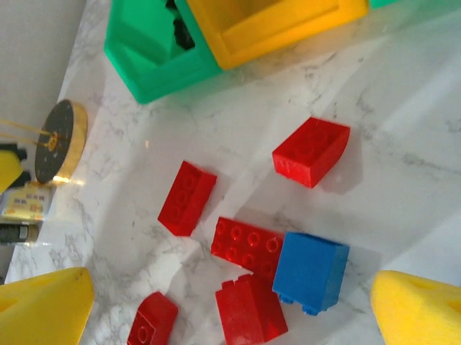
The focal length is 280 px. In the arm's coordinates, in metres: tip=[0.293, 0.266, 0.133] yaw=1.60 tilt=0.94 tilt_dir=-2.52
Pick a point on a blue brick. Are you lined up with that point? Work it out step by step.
Blue brick: pixel (311, 272)
Where the gripper would land if it went straight down: (327, 275)
Offset right in the picture ≈ -0.009 m
Offset up in the picture ≈ 0.002 m
Picture right, in the arm's axes = (cos(yaw), sin(yaw)) = (cos(1.60), sin(1.60)) = (-0.029, 1.000)
Picture up, in the arm's axes = (-sin(yaw), cos(yaw)) = (-1.000, -0.029)
Move = offset right × picture right + offset up × picture up = -0.009 × (-0.029, 1.000) + 0.002 × (-1.000, -0.029) = (-0.002, -0.009) m
Goal = tip + move = (0.293, 0.266) + (-0.002, -0.009) = (0.291, 0.257) m
Length of the move = √((-0.002)² + (-0.009)²) = 0.009 m
Lined up (within 0.02 m)? 0.009 < 0.02, so yes
